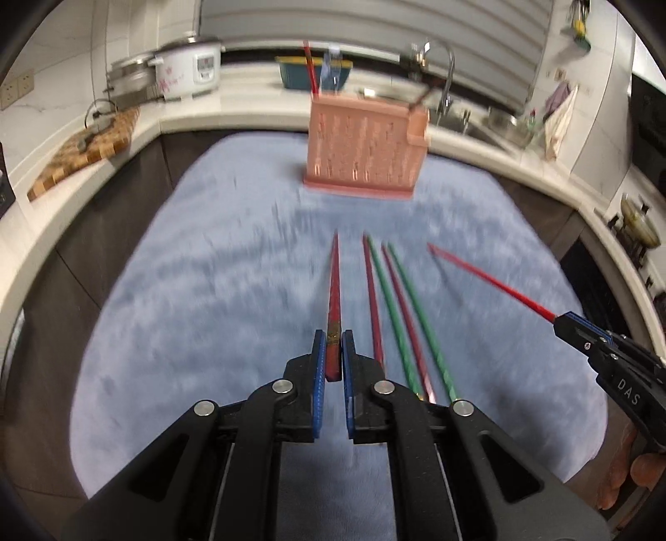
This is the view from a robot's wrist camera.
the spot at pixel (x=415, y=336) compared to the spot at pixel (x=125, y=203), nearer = the spot at pixel (x=415, y=336)
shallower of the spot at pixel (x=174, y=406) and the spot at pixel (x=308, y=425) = the spot at pixel (x=308, y=425)
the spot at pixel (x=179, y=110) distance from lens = 523 millimeters
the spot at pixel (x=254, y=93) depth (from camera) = 656 millimeters
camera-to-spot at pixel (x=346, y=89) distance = 828 millimeters
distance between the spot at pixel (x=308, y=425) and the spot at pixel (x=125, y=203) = 635 millimeters
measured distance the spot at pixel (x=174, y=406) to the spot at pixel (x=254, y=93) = 857 millimeters
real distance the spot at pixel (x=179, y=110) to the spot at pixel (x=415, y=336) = 790 millimeters
